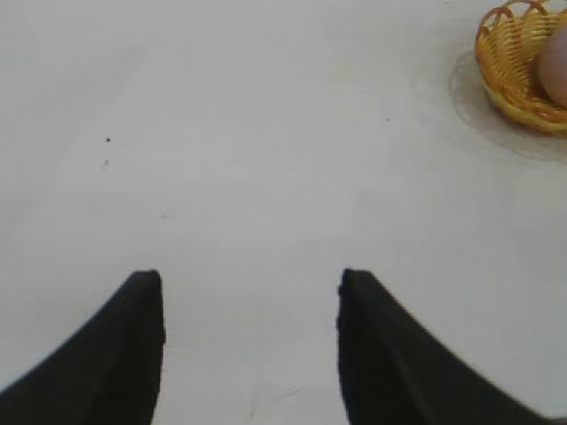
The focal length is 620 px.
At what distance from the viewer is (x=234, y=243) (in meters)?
0.36

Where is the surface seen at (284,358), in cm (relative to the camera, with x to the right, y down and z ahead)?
(0.0, 7.6, 33.0)

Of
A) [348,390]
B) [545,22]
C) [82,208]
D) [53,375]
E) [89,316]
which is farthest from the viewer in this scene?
[545,22]

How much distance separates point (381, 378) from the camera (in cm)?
9.5

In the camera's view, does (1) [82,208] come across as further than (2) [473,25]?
No

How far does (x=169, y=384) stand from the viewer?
319 mm

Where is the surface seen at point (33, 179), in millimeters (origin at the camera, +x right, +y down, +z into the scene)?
(-155, -20, 378)

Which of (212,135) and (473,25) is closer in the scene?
(212,135)

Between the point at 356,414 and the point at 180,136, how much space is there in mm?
317

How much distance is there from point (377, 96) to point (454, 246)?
0.409 ft

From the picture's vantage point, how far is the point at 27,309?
334 mm

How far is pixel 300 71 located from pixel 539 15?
0.17 metres

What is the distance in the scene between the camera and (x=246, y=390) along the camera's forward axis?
320 mm

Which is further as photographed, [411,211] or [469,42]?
[469,42]

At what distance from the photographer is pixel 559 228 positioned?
386 millimetres

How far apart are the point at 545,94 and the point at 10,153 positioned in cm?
36.0

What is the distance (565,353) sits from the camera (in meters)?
0.34

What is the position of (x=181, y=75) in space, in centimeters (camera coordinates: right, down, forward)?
(-7.2, -9.8, 43.6)

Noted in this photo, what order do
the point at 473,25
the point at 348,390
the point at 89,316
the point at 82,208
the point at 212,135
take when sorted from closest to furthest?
1. the point at 348,390
2. the point at 89,316
3. the point at 82,208
4. the point at 212,135
5. the point at 473,25

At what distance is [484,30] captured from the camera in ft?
1.39

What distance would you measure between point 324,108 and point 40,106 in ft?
0.64

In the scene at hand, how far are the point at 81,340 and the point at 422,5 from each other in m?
0.47

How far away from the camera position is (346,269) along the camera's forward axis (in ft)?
1.18
